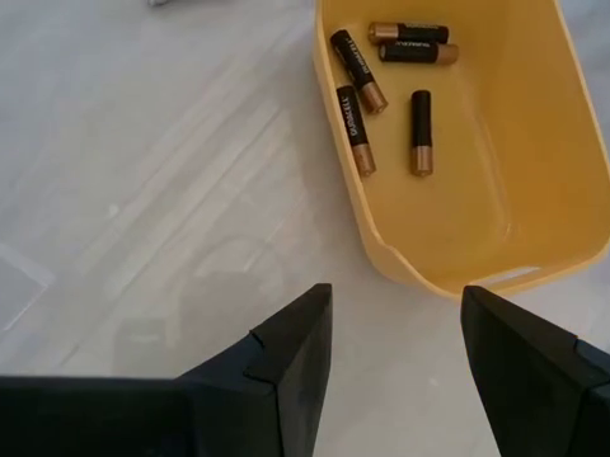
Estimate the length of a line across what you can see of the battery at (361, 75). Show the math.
Physical size ≈ 4.4 cm
Opposite edges: (337, 31), (380, 110)
Size in the image = √((380 − 337)² + (110 − 31)²) = 90 px
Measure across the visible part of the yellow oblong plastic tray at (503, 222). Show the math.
Physical size ≈ 11.1 cm
Opposite edges: (343, 166), (588, 99)
Size in the image = √((588 − 343)² + (166 − 99)²) = 254 px
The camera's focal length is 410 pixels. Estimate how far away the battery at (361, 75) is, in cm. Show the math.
Depth = focal length × physical size ÷ size in the image = 410 × 4.4 ÷ 90 = 20.0 cm
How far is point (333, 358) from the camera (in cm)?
18.6
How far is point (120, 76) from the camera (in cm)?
17.8
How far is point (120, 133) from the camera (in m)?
0.17
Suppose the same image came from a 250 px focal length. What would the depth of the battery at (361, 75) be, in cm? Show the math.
Depth = focal length × physical size ÷ size in the image = 250 × 4.4 ÷ 90 = 12.2 cm
